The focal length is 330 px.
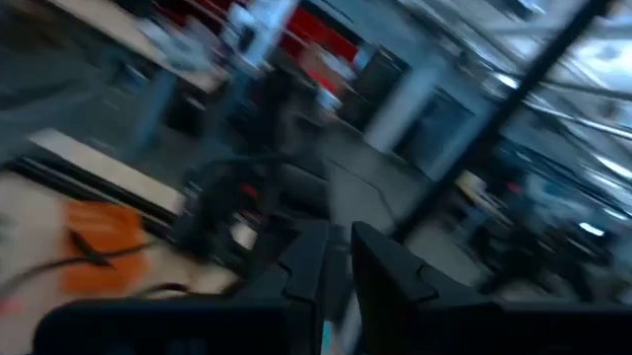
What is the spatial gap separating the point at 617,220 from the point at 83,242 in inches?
218.62

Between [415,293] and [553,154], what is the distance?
5.720 m

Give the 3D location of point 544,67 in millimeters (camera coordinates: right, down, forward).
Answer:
(419, -203, 603)

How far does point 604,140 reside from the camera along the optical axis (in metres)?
4.380

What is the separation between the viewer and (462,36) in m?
4.844

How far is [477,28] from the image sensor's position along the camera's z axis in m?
4.632

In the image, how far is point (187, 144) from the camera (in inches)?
117.59

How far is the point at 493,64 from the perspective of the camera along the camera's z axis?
15.866 feet

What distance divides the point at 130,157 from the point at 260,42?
1238 mm

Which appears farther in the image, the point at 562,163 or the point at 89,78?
the point at 562,163

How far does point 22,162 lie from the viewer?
0.613 meters

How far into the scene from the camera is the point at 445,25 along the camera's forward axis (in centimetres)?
485.4

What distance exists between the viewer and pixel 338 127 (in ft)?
19.286

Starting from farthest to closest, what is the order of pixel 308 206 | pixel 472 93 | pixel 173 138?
pixel 472 93 → pixel 173 138 → pixel 308 206

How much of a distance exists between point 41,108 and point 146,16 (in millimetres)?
971

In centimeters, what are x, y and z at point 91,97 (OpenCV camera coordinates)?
(-185.9, -66.1, 270.7)

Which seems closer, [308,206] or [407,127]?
[308,206]

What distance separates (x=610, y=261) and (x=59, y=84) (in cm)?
608.5

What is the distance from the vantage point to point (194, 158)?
2847 millimetres

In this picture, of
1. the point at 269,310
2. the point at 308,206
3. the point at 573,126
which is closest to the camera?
the point at 269,310

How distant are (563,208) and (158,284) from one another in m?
5.227

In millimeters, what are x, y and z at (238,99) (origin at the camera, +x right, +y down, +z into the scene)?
(-554, -552, 2345)

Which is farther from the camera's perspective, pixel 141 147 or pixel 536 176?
pixel 536 176
